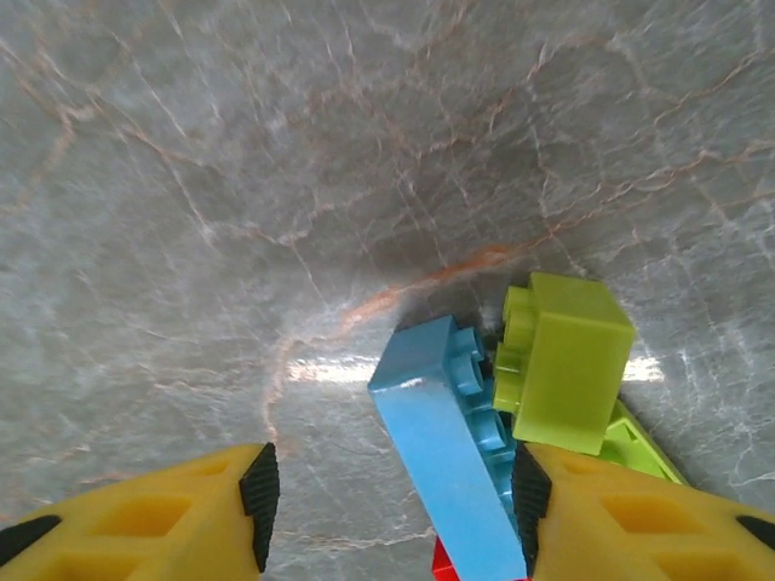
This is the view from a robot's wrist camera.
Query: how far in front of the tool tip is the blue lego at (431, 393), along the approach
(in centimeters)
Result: The fingertips would come level with the blue lego at (431, 393) after a forward move of 1.8 centimeters.
